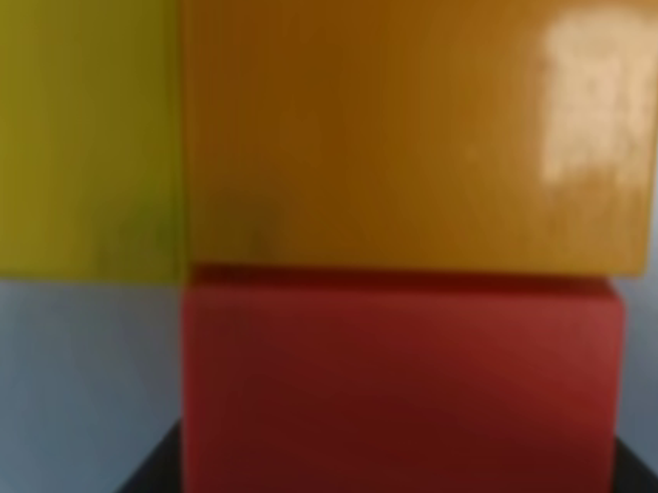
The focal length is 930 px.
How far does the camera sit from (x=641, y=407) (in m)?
0.12

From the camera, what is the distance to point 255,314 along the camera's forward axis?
76 mm

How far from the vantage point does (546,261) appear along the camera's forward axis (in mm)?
75

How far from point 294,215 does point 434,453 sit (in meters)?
0.02

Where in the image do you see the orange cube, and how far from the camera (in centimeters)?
[422,64], 7.3 centimeters

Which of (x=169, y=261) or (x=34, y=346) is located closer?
(x=169, y=261)

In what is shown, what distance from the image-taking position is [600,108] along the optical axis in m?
0.07

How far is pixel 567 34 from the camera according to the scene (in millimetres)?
72

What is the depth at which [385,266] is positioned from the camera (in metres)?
0.08

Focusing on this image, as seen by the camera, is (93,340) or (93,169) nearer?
(93,169)

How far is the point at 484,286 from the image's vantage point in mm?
77

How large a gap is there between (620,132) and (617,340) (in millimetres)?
17

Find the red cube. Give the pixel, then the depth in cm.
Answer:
[400,435], 7.8 cm

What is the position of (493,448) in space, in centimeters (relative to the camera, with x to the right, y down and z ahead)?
(1.4, 1.7, 7.8)

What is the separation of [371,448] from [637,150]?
0.107 ft

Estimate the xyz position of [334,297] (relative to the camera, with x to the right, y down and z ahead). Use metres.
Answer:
(0.000, 0.004, 0.076)

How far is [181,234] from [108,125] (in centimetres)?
1.1

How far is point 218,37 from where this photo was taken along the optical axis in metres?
0.07

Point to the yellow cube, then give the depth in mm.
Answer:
[19, 64], 76 mm
